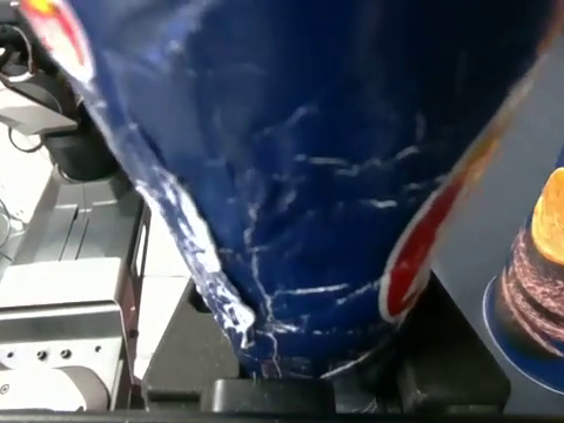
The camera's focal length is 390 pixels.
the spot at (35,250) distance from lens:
0.43 metres
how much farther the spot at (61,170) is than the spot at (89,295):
0.08 metres
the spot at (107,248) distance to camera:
0.42 metres
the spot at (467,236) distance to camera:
0.23 metres
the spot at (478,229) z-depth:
0.23 metres
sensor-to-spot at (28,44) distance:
0.35 metres
